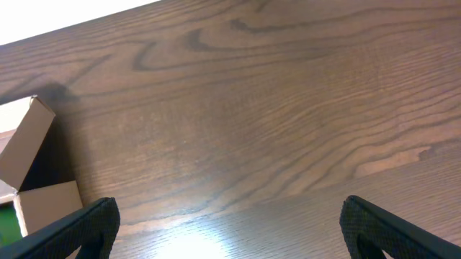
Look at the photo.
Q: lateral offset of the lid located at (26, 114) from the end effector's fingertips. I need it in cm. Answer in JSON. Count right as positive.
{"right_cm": -27.0}
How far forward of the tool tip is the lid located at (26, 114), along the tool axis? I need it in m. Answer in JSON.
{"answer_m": 0.213}
